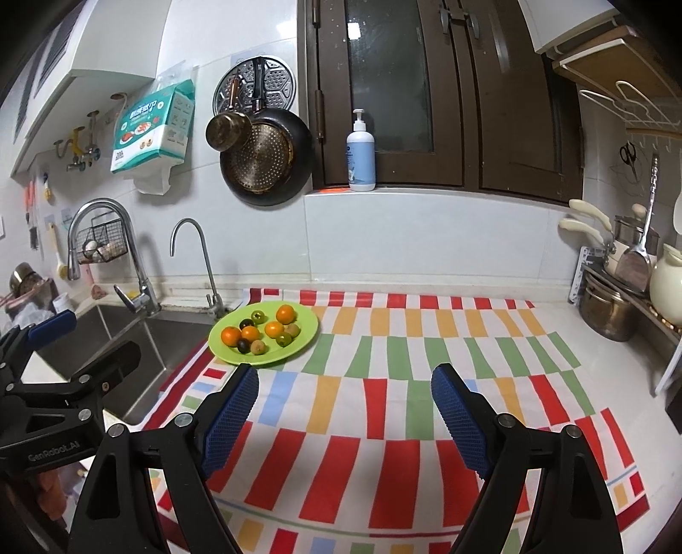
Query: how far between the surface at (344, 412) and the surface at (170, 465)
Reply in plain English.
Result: Close to 30.4 centimetres.
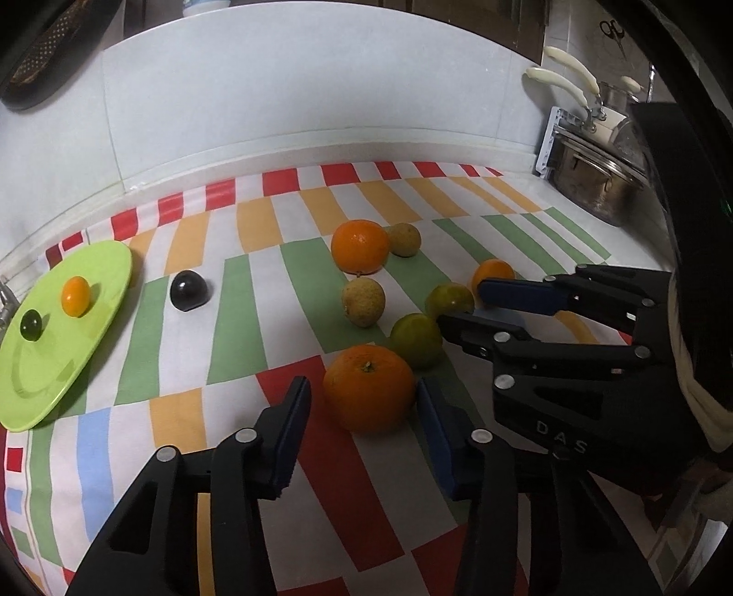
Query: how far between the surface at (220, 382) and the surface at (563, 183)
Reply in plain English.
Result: Close to 61.1 centimetres.
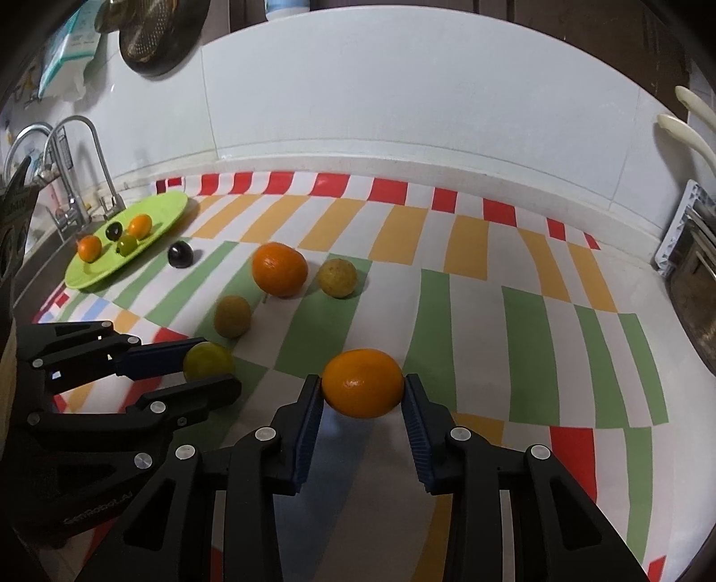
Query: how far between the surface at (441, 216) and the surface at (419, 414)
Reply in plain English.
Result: Close to 24.3 centimetres.
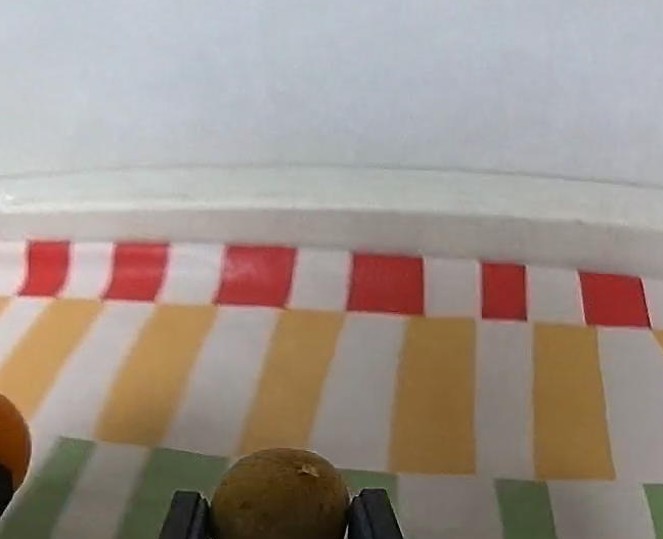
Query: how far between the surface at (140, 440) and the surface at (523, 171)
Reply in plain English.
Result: Close to 25.2 centimetres.
